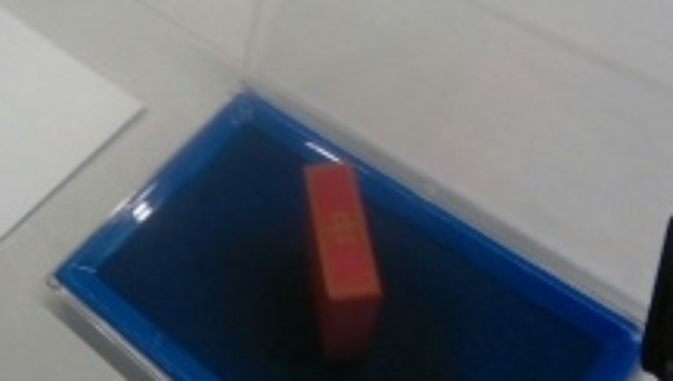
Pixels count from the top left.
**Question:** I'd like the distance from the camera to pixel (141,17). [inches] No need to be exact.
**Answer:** The camera is 10in from pixel (141,17).

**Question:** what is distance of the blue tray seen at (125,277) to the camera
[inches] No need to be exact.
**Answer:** Somewhere near 7in.

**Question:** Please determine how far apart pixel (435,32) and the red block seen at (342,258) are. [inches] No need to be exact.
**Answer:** Approximately 5in.

